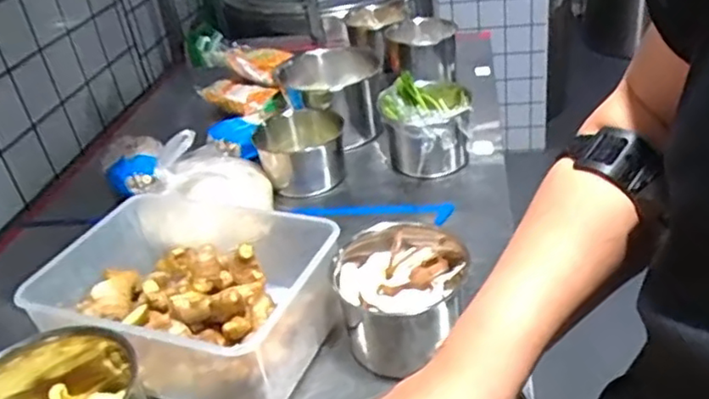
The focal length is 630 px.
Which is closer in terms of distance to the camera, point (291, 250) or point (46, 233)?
point (291, 250)

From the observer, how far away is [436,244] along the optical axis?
75.0 cm

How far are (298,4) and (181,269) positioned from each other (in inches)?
36.49

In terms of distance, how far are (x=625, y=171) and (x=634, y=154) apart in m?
0.012

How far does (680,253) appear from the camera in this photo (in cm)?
25.4

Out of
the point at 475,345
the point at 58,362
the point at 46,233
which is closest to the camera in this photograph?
the point at 475,345

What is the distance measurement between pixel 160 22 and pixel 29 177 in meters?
0.627

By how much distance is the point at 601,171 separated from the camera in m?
0.389

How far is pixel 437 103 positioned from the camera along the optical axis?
1036 millimetres

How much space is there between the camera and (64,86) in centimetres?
125.1

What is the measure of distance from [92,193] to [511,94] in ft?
5.212

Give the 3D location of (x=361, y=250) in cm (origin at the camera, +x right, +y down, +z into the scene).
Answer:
(1.0, 6.0, 74.8)

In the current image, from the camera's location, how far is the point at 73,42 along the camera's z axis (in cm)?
129.8

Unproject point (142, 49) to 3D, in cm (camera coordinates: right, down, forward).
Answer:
(-49.8, -35.4, 152.7)

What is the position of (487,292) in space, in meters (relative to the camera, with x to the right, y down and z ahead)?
(0.084, 0.058, 0.391)

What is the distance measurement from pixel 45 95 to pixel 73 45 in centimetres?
15.3

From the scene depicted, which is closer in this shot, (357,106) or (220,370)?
(220,370)

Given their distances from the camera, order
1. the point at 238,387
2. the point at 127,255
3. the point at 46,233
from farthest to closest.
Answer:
the point at 46,233 > the point at 127,255 > the point at 238,387

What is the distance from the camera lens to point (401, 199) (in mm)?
1007

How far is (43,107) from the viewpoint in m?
1.197

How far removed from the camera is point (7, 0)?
1118 mm

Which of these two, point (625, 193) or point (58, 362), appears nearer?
point (625, 193)

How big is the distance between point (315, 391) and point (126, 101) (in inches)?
38.86
